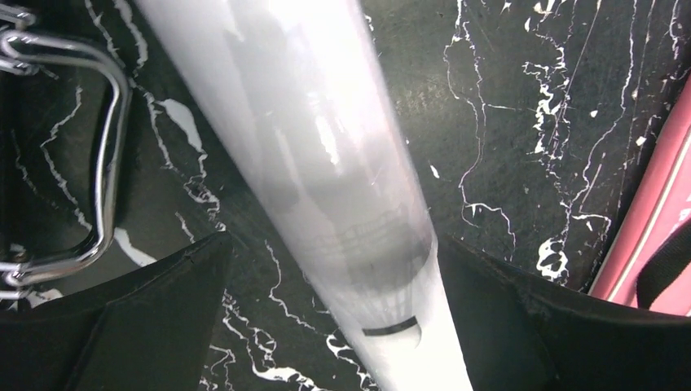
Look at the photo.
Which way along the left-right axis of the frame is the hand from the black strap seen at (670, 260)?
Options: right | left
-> left
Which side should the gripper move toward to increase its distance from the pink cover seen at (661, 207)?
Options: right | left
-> left
